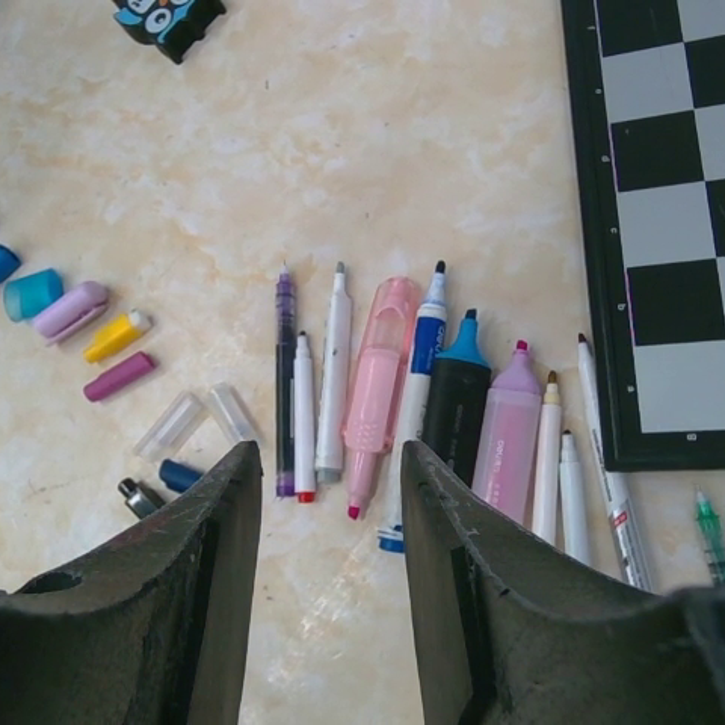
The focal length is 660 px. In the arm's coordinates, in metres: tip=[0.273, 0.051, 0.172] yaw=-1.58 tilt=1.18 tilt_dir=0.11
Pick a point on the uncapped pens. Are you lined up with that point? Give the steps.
Uncapped pens: pixel (419, 393)
Spot straight below the gripper: (436, 510)
Error right in the image ≈ -0.004 m
Error up in the image ≈ 0.052 m
Image right, in the arm's axes = (cos(yaw), sin(yaw)) = (cos(-1.58), sin(-1.58)) = (-0.009, -1.000)
Image up, in the arm's axes = (-sin(yaw), cos(yaw)) = (1.000, -0.009)
Move = error right · image right + error up · image up = -0.004 · (-0.009, -1.000) + 0.052 · (1.000, -0.009) = (0.052, 0.004) m
Goal = tip + move = (0.273, 0.051) + (0.052, 0.004) = (0.325, 0.055) m
Length of the move = √(0.052² + 0.004²) = 0.052 m
Lined up (within 0.02 m)? 0.052 ≥ 0.02, so no
